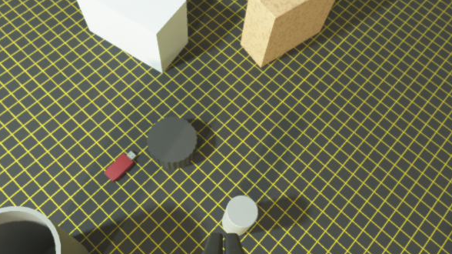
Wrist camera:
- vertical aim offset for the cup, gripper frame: down: 6 cm
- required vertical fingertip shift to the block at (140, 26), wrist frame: up: 12 cm
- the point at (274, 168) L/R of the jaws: right
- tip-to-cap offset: left: 5 cm, up: 1 cm, forward: 20 cm
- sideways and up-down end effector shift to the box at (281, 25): right: 6 cm, up: 12 cm
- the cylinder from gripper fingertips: 14 cm
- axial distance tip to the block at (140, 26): 21 cm
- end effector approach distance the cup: 12 cm
